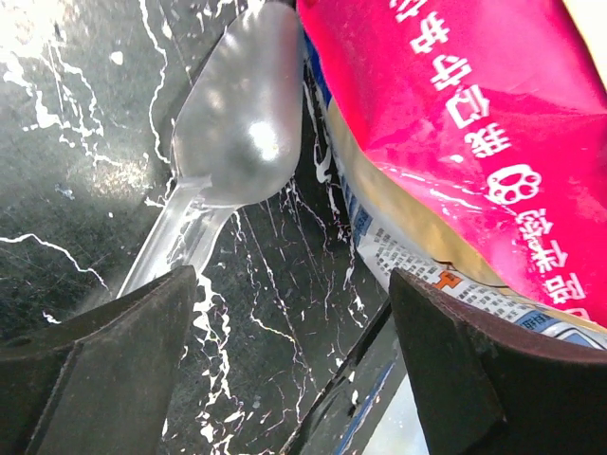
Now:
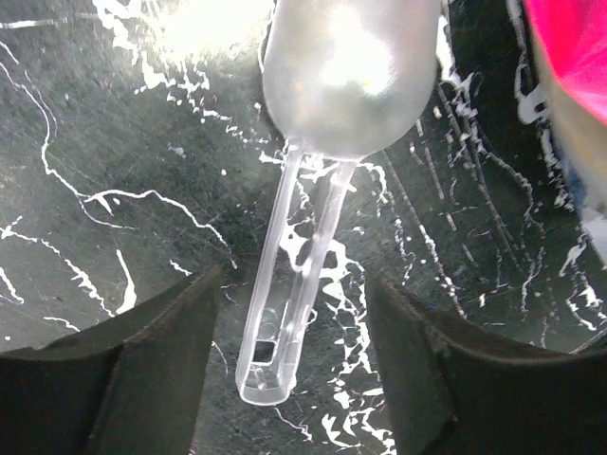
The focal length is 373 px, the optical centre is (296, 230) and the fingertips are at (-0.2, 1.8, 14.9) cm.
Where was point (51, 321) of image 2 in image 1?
out of view
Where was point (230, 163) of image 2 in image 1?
[118, 206]
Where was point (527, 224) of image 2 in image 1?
[324, 253]
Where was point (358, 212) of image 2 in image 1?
[221, 249]
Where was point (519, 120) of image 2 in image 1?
[317, 180]
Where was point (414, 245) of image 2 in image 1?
[260, 274]
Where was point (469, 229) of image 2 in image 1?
[293, 259]
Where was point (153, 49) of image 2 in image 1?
[49, 91]
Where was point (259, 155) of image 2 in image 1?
[144, 200]
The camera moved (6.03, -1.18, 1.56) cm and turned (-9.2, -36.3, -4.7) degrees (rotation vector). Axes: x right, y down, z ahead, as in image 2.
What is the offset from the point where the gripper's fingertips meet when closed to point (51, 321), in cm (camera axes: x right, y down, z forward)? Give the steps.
Match in image 1: out of view, so can't triangulate
Estimated depth ≈ 16.0 cm
Right of the camera ≈ -10.7 cm
Down from the camera ≈ 4.0 cm
From the fingertips = (right, down, depth) − fingertips = (-10.7, 4.0, 16.0) − (-0.2, 1.8, 14.9) = (-10.5, 2.2, 1.1) cm
Would the fingertips close on that exact spot? no
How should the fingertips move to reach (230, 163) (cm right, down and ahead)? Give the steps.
Match in image 1: (118, 206)
Lens distortion: small
Corrected for the turn = (118, 206) rotated by (9.2, 36.3, 4.7) degrees = (371, 143)
Disparity in x = 371 − 230 = 141 px
Pixels from centre = 371 − 296 = 75 px
Depth = (focal length × move right − pixels from centre × move ahead) ÷ disparity = (373 × 6.03 − 75 × 1.56) ÷ 141 = (2249.19 − 117) ÷ 141 = 2132.19 ÷ 141 = 15.1 cm
Right of the camera = (x − centre x) × depth ÷ focal length = (230 − 296) × 15.1 ÷ 373 = -2.7 cm
Down from the camera = (y − centre y) × depth ÷ focal length = (163 − 230) × 15.1 ÷ 373 = -2.7 cm
From the fingertips = (right, down, depth) − fingertips = (-2.7, -2.7, 15.1) − (-0.2, 1.8, 14.9) = (-2.5, -4.5, 0.2) cm
Would the fingertips close on that exact spot? no
